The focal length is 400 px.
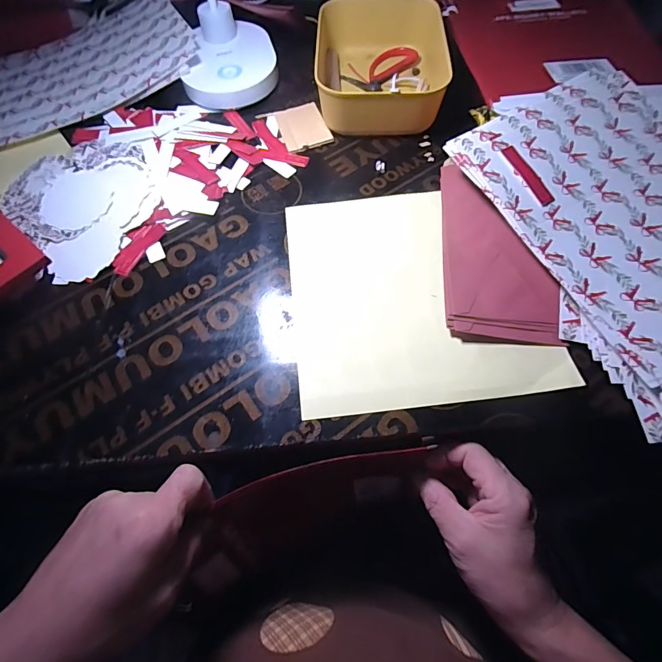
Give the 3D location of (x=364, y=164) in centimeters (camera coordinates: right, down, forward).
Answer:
(3.6, -17.9, 42.2)

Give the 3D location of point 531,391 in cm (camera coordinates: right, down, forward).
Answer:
(15.2, 4.5, 30.9)

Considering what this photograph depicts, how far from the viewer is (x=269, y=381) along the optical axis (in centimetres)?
31.7

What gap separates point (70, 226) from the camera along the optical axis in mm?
383

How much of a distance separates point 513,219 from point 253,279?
9.03 inches

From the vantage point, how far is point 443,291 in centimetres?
34.6

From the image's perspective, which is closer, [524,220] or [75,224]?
[524,220]

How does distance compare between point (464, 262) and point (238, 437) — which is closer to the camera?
point (238, 437)

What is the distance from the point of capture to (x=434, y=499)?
0.987ft

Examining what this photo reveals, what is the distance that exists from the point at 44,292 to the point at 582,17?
0.68m

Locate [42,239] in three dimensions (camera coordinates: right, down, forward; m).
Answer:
(-0.279, -0.089, 0.378)

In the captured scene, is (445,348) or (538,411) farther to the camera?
(538,411)

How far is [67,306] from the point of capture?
35.5 centimetres

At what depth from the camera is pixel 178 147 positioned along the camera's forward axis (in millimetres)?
436

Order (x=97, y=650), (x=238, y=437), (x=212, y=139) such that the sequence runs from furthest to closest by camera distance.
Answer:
(x=212, y=139)
(x=238, y=437)
(x=97, y=650)

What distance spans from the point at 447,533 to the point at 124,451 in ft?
0.79

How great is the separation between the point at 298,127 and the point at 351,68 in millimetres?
127

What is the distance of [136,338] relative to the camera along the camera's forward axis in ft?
1.11

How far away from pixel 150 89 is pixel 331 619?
581 millimetres

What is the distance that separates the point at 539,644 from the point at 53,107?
0.70 m

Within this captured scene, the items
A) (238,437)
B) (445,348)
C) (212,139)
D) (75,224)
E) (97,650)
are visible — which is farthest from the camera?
(212,139)

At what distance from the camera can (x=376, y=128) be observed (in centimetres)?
41.5

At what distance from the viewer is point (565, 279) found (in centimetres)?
31.7
